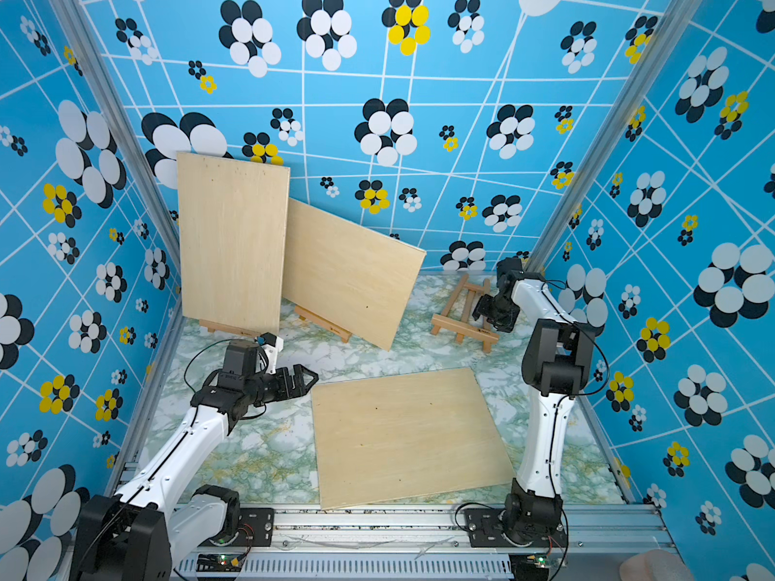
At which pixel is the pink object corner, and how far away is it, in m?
(647, 564), 0.647 m
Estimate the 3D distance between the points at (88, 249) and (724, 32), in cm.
130.7
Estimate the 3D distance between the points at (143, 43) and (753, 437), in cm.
135.7
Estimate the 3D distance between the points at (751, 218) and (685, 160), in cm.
18.2
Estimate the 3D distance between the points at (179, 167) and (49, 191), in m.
0.289
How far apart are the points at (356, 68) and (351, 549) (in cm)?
103.2
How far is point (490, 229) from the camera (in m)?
1.136
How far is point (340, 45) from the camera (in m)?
0.771
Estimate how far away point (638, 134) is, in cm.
81.9
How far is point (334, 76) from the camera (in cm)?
81.3
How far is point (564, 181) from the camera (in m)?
0.999
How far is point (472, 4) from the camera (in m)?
0.716
